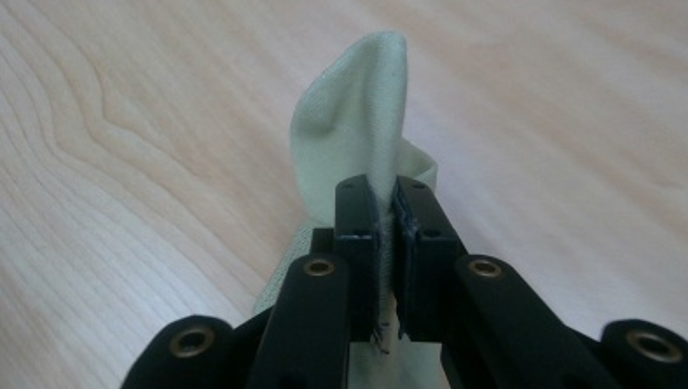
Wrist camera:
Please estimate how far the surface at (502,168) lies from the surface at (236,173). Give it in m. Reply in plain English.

About 0.124 m.

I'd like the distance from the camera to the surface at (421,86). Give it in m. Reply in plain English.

0.191 m, roughly.

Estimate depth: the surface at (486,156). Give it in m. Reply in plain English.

0.178 m from the camera.

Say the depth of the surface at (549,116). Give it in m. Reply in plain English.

0.185 m, roughly.

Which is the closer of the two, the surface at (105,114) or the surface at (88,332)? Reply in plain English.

Looks like the surface at (88,332).

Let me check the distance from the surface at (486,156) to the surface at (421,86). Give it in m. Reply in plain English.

I get 0.048 m.

